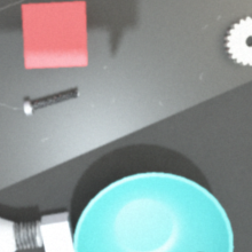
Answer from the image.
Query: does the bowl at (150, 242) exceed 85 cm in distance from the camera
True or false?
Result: False.
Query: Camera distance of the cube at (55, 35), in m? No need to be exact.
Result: About 0.27 m.
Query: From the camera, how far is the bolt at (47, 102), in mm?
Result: About 326 mm.
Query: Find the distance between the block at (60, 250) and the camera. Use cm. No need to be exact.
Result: About 35 cm.
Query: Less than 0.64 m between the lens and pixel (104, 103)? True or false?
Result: True.
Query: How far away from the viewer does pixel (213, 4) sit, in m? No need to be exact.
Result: About 0.34 m.
